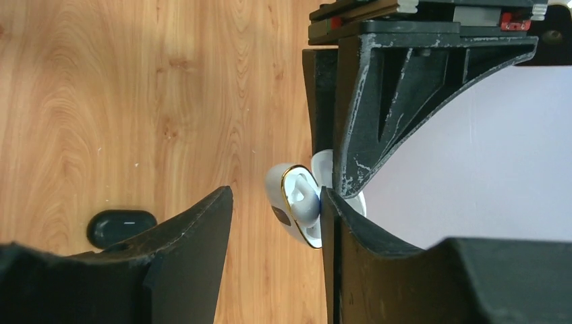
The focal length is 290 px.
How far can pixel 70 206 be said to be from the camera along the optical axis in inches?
10.93

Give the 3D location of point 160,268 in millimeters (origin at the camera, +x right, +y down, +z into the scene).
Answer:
(-27, 24, 64)

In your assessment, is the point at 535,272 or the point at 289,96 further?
the point at 289,96

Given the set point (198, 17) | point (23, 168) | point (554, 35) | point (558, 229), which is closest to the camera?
point (554, 35)

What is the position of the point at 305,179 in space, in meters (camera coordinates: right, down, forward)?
(0.012, 0.010, 0.156)

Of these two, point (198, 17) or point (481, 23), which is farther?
point (198, 17)

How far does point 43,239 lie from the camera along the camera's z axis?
10.32 inches

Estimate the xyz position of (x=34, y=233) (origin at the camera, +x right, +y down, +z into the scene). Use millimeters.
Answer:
(-223, 65, 258)

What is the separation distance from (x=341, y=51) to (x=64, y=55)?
11.34 inches

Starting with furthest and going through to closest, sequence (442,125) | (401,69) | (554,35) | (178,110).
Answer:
(442,125) > (178,110) > (554,35) > (401,69)

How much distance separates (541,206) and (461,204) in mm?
107

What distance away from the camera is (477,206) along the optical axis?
1.626 feet

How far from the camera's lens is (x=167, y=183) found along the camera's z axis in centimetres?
34.8

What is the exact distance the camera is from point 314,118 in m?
0.168

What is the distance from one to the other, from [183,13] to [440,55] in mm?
341

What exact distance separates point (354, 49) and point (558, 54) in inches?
5.51

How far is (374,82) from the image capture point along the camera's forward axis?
0.135 metres

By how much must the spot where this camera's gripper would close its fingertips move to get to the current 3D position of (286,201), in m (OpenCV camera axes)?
(0.008, 0.003, 0.002)

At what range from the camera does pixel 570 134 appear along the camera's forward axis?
0.424 m

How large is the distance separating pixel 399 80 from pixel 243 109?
0.331m

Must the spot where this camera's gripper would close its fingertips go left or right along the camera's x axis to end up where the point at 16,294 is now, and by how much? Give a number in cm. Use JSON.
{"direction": "left", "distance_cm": 2.6}

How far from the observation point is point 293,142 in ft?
1.696

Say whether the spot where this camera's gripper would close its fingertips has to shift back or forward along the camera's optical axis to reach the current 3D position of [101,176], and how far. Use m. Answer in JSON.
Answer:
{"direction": "forward", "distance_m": 0.149}

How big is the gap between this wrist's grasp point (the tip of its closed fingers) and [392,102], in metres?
0.075

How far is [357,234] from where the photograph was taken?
0.275 feet

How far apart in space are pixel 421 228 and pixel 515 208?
0.151 meters

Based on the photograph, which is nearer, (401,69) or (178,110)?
(401,69)
